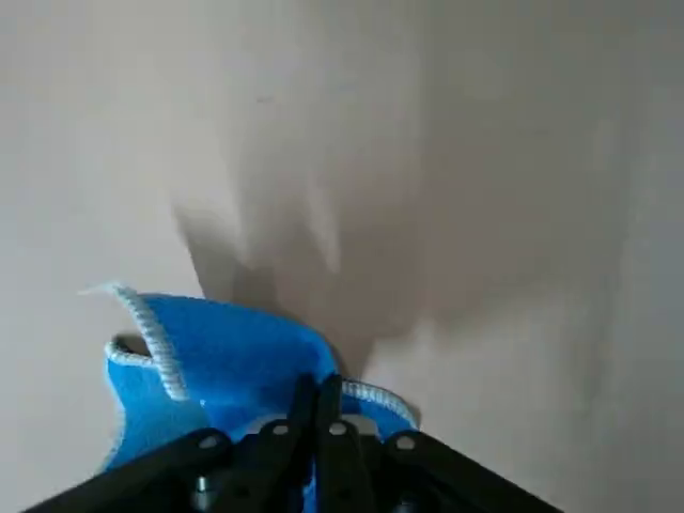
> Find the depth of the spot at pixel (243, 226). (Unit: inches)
6.0
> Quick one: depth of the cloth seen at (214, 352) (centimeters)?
13.3
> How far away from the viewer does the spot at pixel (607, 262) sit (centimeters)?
13.5
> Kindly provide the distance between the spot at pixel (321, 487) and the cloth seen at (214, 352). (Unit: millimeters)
66
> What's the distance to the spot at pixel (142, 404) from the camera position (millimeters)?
159
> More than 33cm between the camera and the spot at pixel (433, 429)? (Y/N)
N
